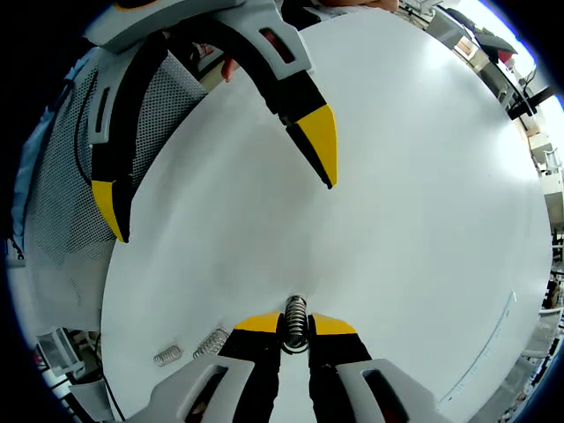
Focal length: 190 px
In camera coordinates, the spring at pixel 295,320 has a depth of 4.0 inches.
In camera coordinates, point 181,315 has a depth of 5.9 inches.
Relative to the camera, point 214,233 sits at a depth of 6.0 inches.
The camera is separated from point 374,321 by 5.7 inches.
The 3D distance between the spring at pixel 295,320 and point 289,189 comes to 4.0 inches.
